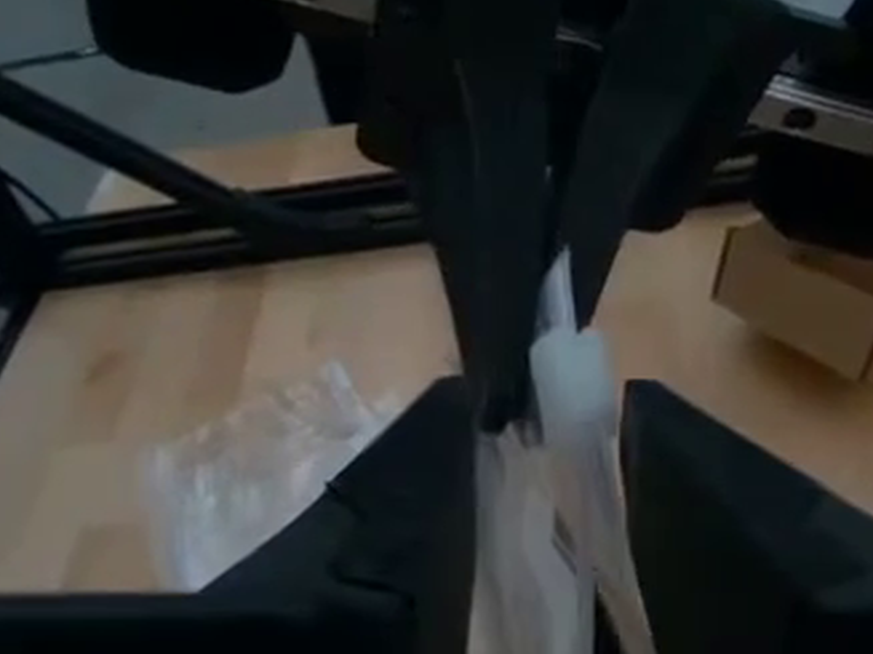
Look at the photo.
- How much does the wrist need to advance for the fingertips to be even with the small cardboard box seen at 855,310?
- About 32.9 cm along the axis.
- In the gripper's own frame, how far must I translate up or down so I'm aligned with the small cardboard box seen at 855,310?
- You'd move 13.0 cm down.
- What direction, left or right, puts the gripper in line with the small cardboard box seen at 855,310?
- Right, no doubt.
